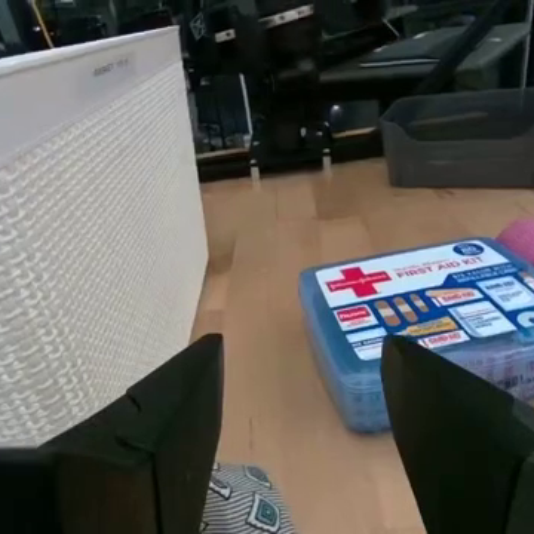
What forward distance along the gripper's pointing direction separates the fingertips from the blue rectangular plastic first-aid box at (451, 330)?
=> About 16.3cm.
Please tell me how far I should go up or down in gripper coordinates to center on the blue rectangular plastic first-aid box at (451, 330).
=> 7.6cm down.
